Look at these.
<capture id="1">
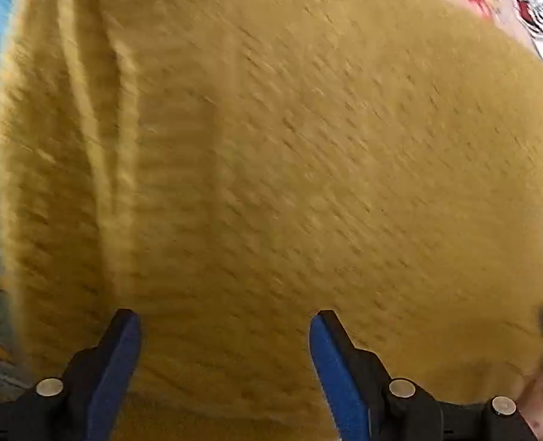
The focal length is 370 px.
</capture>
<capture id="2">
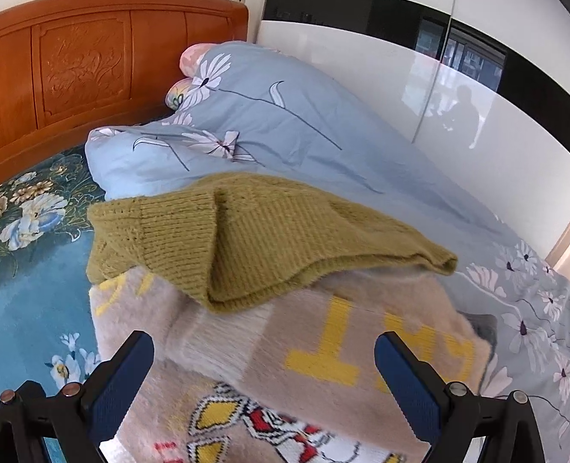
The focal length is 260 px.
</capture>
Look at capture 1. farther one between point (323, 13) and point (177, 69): Point (323, 13)
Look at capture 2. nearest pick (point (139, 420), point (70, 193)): Point (139, 420)
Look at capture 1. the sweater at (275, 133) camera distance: 128 mm
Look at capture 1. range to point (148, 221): 113 mm
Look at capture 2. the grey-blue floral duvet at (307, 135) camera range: 656 mm
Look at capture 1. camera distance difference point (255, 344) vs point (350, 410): 52 mm
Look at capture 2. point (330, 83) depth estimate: 681 mm
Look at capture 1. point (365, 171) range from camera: 143 mm
